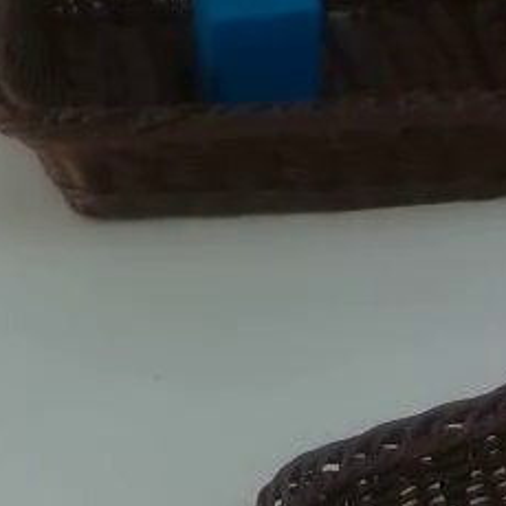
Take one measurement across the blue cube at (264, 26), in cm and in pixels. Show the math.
True span ≈ 5.4 cm
Edge pixels: (197, 30), (322, 23)
Span in the image = √((322 − 197)² + (30 − 23)²) = 125 px
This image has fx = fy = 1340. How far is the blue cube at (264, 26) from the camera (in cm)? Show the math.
Depth = focal length × true span / span in the image = 1340 × 5.4 / 125 = 57.9 cm
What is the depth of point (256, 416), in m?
0.527
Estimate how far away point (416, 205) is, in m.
0.603
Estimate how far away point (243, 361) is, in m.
0.547
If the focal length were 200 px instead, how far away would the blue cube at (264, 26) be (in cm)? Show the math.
Depth = focal length × true span / span in the image = 200 × 5.4 / 125 = 8.6 cm
